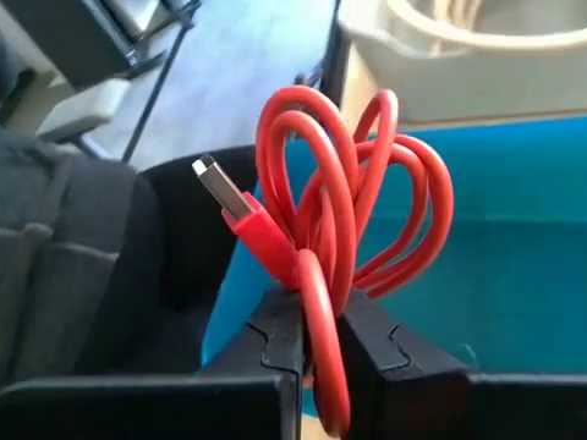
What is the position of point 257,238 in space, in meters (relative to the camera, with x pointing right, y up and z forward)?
(-0.008, -0.004, 0.091)

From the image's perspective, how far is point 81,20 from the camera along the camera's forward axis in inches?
86.09

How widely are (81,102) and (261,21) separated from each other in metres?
1.523

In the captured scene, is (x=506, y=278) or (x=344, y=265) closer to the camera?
(x=344, y=265)

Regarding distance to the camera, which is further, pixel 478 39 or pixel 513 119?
pixel 513 119

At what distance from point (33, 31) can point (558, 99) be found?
9.296ft

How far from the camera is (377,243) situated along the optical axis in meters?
0.230

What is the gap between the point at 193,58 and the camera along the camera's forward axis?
2.113 metres

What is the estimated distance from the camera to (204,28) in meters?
2.240

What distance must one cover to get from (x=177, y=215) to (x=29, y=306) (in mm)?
220

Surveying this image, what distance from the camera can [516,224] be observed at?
0.649 ft

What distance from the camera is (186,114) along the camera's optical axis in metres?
1.856

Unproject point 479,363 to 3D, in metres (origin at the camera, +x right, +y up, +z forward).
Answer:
(0.085, -0.066, 0.183)

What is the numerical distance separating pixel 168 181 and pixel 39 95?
2937mm

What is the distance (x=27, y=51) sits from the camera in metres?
2.587

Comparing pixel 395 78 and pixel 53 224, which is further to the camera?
pixel 53 224

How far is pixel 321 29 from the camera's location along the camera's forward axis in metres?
1.726

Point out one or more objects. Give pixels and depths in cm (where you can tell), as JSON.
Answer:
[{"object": "coiled red USB cable", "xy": [350, 201]}, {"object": "free USB plug", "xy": [219, 185], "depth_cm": 9.0}]
